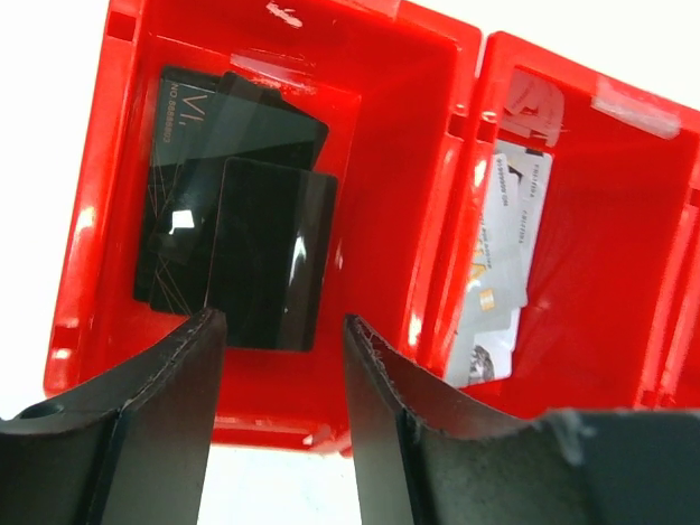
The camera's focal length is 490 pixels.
**What's the distance from my viewpoint to the red tray at pixel (386,216)?
(A) 275 millimeters
(B) 195 millimeters
(C) 387 millimeters
(D) 139 millimeters**
B

**Find the depth of pixel (104,320).
(A) 43 millimeters
(B) 343 millimeters
(C) 86 millimeters
(D) 172 millimeters**
D

**which of pixel (490,311) and pixel (257,200) does the camera see from farther away
(A) pixel (257,200)
(B) pixel (490,311)**
B

**What's the range from the camera to pixel (632,144)?
(A) 232 millimeters
(B) 62 millimeters
(C) 120 millimeters
(D) 450 millimeters**
A

**does the camera sit more than 110 millimeters from pixel (274,241)
(A) Yes
(B) No**
A

**Depth reading at pixel (214,232)?
(A) 99 millimeters
(B) 206 millimeters**
B

**distance from camera to pixel (683,110)?
(A) 205 millimeters
(B) 830 millimeters
(C) 413 millimeters
(D) 1670 millimeters**
A

